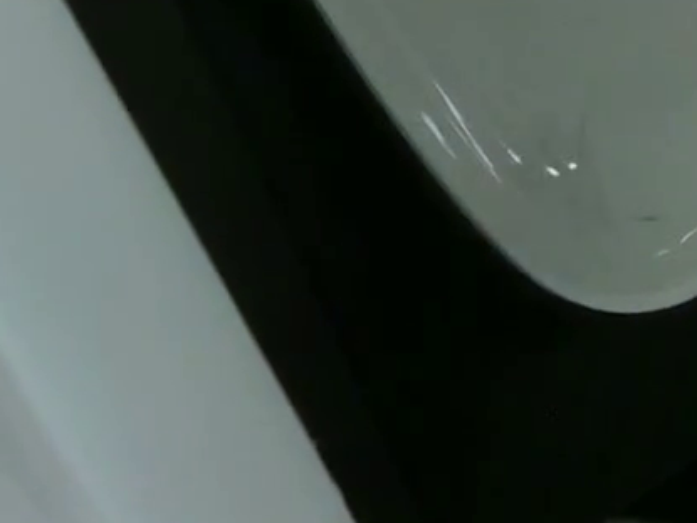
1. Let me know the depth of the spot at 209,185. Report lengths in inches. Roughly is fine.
10 in.
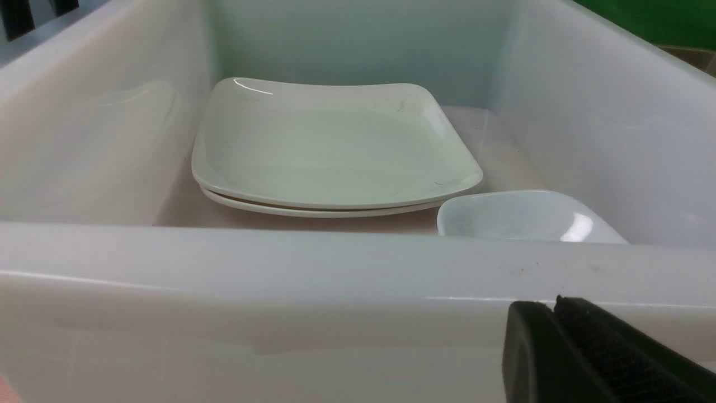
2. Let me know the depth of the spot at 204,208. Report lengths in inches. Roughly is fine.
15 in.
